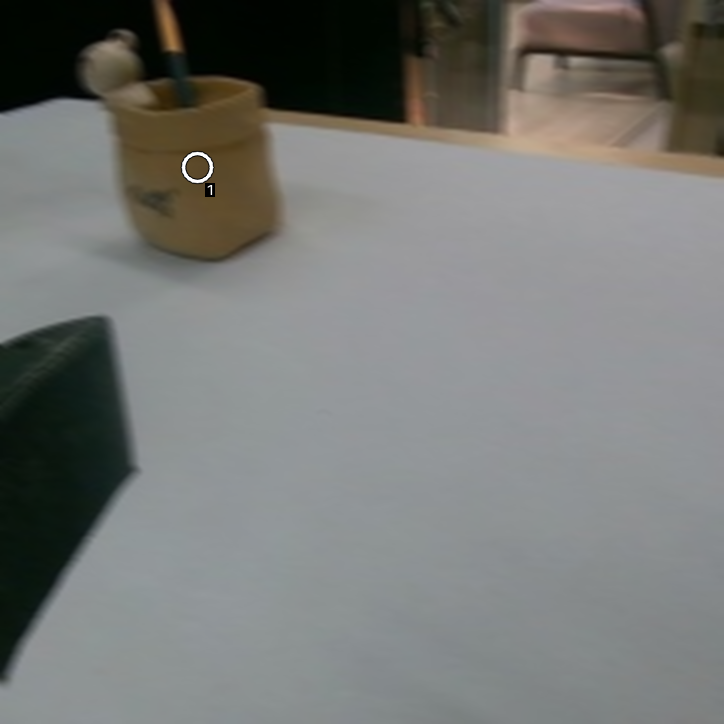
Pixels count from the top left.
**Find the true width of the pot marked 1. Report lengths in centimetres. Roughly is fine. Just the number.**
8

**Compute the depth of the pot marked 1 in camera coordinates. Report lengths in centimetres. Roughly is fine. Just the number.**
31

